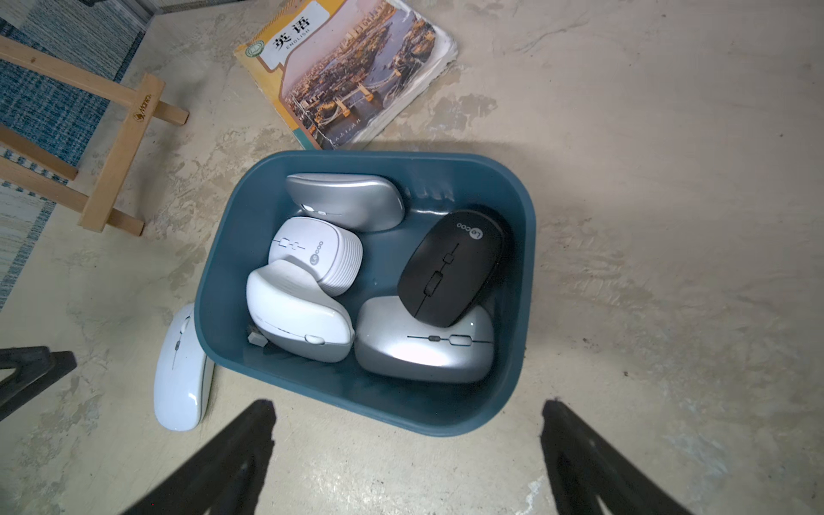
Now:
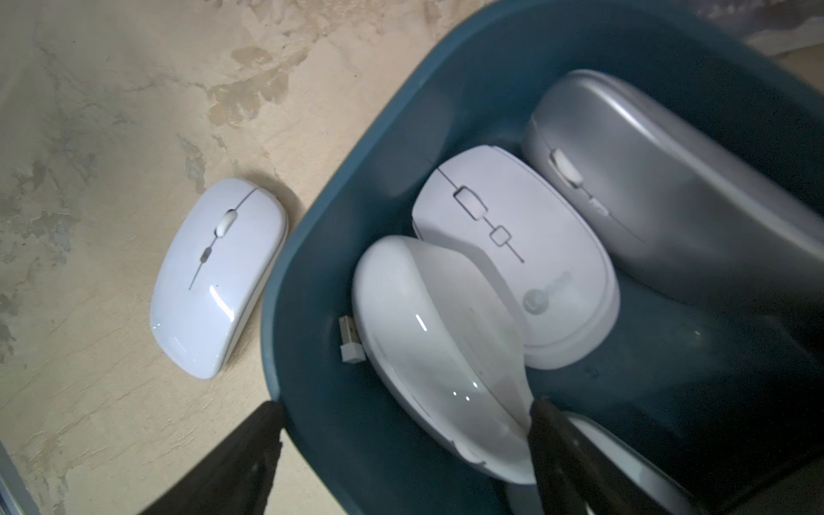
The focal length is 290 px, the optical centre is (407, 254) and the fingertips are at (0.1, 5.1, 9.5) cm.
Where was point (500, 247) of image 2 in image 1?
[295, 249]
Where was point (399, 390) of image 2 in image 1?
[276, 334]
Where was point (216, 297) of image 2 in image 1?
[187, 365]
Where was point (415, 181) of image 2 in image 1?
[266, 248]
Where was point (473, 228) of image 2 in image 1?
[286, 249]
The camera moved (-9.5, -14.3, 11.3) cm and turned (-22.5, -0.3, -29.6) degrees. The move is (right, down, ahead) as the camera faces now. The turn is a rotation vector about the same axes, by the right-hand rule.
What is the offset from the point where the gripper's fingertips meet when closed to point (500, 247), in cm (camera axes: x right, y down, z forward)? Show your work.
Match in image 1: (295, 249)
Lens distortion: small
Corrected for the turn = (295, 249) rotated by (22.5, 0.3, 29.6) degrees = (333, 69)
Disparity in y = 69 - 247 = -178 px
Pixels from centre = 69 - 254 = -185 px
Depth = (focal length × move down - pixels from centre × move ahead) / disparity = (290 × (-14.3) - (-185) × 11.3) / (-178) = (-4147 - (-2090.5)) / (-178) = -2056.5 / (-178) = 11.6 cm
Right of the camera = (x - centre x) × depth / focal length = (500 - 407) × 11.6 / 290 = 3.7 cm
Down from the camera = (y - centre y) × depth / focal length = (247 - 254) × 11.6 / 290 = -0.3 cm
Offset = (right, down, depth) - fingertips = (3.7, -0.3, 11.6) - (0.1, 5.1, 9.5) = (3.6, -5.4, 2.1) cm
Between the fingers? no
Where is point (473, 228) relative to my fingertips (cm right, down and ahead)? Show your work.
Match in image 1: (286, 249)
Lens distortion: small
Corrected for the turn = (286, 249) rotated by (22.5, 0.3, 29.6) degrees = (324, 63)
Disparity in y = 63 - 228 = -165 px
Pixels from centre = 63 - 254 = -191 px
Depth = (focal length × move down - pixels from centre × move ahead) / disparity = (290 × (-14.3) - (-191) × 11.3) / (-165) = (-4147 - (-2158.3)) / (-165) = -1988.7 / (-165) = 12.1 cm
Right of the camera = (x - centre x) × depth / focal length = (473 - 407) × 12.1 / 290 = 2.8 cm
Down from the camera = (y - centre y) × depth / focal length = (228 - 254) × 12.1 / 290 = -1.1 cm
Offset = (right, down, depth) - fingertips = (2.8, -1.1, 12.1) - (0.1, 5.1, 9.5) = (2.7, -6.2, 2.6) cm
Between the fingers? no
